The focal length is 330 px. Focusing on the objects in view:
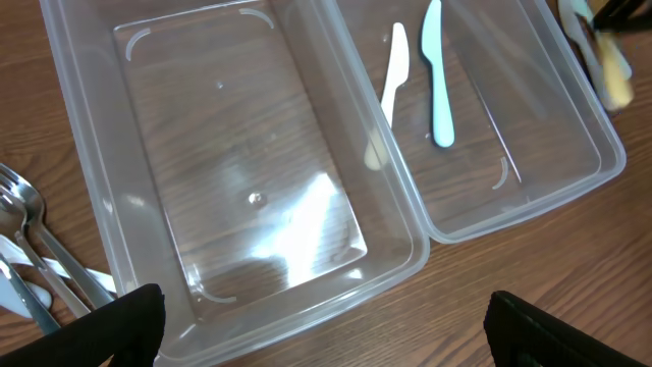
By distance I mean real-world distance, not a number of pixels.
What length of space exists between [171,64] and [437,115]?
0.273m

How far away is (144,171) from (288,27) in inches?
7.93

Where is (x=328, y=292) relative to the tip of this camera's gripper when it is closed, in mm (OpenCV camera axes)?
(1, 45, 147)

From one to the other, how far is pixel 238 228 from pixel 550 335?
0.260 m

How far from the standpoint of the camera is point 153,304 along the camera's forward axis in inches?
3.50

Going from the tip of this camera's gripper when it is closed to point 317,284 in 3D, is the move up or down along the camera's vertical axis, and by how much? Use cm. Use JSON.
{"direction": "down", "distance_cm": 5.4}

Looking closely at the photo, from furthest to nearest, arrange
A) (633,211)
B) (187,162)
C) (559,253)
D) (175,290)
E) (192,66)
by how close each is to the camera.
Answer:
(633,211) > (559,253) > (192,66) > (187,162) > (175,290)

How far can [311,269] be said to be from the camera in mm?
298

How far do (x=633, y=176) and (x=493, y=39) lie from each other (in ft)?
0.770

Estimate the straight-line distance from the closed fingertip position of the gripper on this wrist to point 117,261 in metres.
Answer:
0.151

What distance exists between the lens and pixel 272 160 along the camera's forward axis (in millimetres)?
315

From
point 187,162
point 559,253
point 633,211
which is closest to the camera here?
point 187,162

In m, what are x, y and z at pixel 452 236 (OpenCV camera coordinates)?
(0.084, 0.035, 0.223)

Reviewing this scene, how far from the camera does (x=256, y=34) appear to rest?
1.117 ft

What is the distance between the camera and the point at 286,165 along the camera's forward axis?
316 mm

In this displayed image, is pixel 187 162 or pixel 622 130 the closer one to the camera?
pixel 187 162

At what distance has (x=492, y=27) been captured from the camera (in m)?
0.332

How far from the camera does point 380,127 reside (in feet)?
0.749

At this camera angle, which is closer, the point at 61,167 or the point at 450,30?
the point at 61,167

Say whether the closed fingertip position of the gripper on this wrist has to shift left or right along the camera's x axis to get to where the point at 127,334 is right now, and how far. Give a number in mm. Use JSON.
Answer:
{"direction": "left", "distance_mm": 47}

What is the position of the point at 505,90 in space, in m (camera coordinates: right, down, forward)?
(0.184, -0.098, 0.340)

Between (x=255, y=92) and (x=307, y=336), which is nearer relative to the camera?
(x=307, y=336)

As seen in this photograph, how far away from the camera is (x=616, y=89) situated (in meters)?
0.400

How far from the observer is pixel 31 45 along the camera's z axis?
0.303 m

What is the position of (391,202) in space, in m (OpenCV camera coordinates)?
(0.045, 0.013, 0.235)

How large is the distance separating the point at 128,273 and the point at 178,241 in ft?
0.312

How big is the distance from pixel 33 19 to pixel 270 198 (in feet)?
0.917
